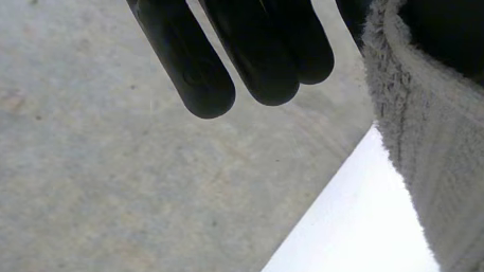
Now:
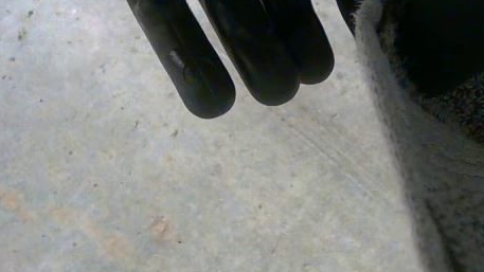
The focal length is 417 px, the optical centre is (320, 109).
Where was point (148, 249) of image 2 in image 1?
[0, 123]
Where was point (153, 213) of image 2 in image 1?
[5, 85]
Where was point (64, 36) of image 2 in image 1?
out of view
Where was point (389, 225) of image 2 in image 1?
[269, 115]
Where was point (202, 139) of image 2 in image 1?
[68, 10]
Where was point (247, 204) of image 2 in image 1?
[118, 84]
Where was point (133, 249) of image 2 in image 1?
out of view
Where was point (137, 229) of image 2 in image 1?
out of view
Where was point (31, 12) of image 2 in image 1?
out of view
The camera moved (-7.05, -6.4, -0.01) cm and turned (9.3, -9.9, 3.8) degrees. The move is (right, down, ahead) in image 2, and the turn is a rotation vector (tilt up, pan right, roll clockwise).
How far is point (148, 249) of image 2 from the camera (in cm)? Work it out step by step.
In image 1: (0, 123)
Lens distortion: too large to triangulate
Depth ≈ 58.4 cm
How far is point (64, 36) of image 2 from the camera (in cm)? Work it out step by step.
In image 1: out of view, so can't triangulate
Depth ≈ 64.8 cm
